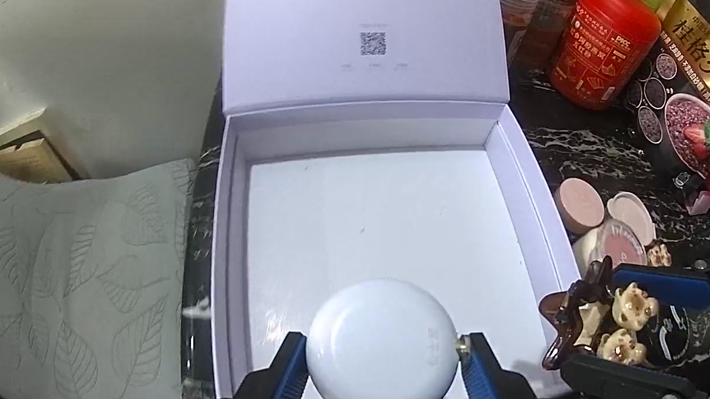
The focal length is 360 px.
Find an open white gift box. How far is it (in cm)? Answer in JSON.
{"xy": [235, 243], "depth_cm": 23.3}
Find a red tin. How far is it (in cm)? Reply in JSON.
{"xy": [600, 40], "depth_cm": 28.6}
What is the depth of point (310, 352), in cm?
10.4
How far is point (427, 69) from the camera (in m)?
0.249
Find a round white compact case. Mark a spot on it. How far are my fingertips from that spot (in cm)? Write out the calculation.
Where the fingertips would meet: pixel (386, 337), depth ≈ 13.1 cm
Round white compact case: pixel (380, 349), depth ≈ 10.3 cm
Ahead = object depth − fingertip depth = 10.3 − 13.1 = -2.8 cm
Right of the fingertips ≈ -0.2 cm
Down from the fingertips ≈ -0.3 cm
Straight-line distance = √(ahead² + right² + down²) = √((-2.8)² + (-0.2)² + (-0.3)²) = 2.8 cm
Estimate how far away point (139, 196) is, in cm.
56.1
